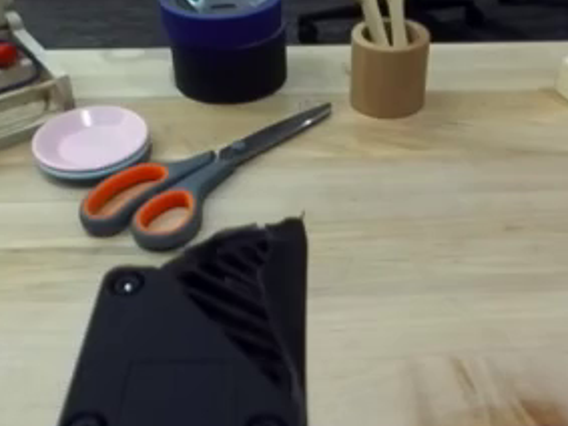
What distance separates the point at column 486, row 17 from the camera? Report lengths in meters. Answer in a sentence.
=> The distance from the camera to the point at column 486, row 17 comes out to 2.646m.
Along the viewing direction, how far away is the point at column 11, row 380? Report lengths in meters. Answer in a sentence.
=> The point at column 11, row 380 is at a depth of 0.375m.
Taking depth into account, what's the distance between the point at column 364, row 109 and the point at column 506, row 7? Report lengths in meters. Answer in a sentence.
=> A straight line from the point at column 364, row 109 to the point at column 506, row 7 would be 2.385m long.
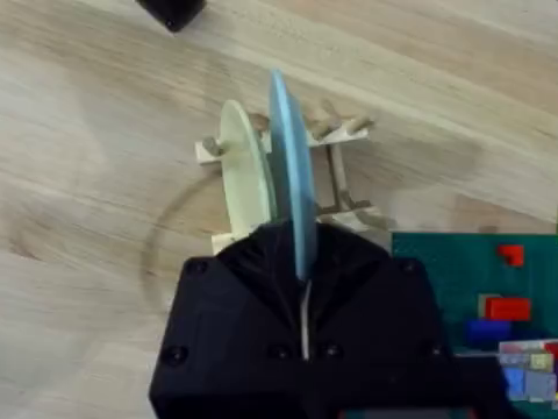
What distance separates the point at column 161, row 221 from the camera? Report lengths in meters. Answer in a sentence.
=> The distance from the camera to the point at column 161, row 221 comes out to 0.317m.
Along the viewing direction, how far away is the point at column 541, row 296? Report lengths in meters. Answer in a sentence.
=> The point at column 541, row 296 is at a depth of 0.343m.
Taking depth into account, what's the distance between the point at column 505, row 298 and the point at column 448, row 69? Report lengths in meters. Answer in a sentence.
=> A straight line from the point at column 505, row 298 to the point at column 448, row 69 would be 0.188m long.
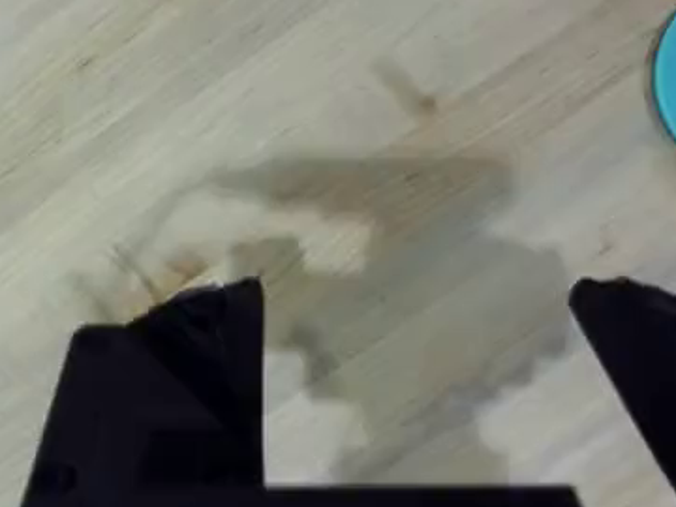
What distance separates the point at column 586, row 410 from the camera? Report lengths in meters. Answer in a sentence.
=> The distance from the camera to the point at column 586, row 410 comes out to 0.412m.
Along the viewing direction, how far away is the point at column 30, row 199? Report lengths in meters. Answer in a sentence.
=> The point at column 30, row 199 is at a depth of 0.402m.
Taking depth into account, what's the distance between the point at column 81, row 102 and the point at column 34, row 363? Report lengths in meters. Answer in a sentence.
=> A straight line from the point at column 81, row 102 to the point at column 34, row 363 would be 0.162m long.
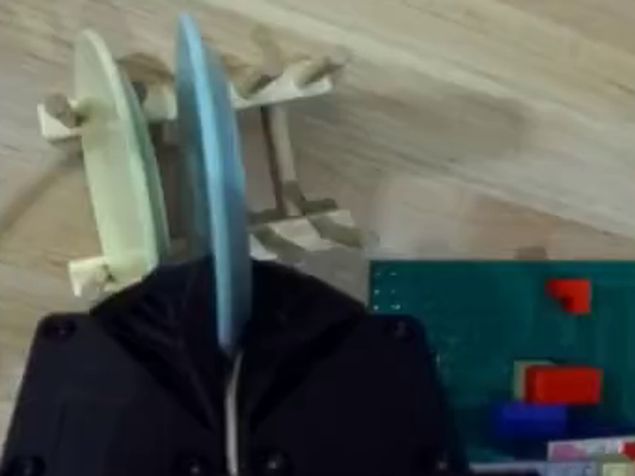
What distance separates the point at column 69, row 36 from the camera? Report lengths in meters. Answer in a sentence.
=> The distance from the camera to the point at column 69, row 36 comes out to 0.284m.
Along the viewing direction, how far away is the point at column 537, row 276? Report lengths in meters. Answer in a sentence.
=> The point at column 537, row 276 is at a depth of 0.351m.
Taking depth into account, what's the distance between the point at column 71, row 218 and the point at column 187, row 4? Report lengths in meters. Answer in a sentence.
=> A straight line from the point at column 71, row 218 to the point at column 187, row 4 would be 0.108m long.
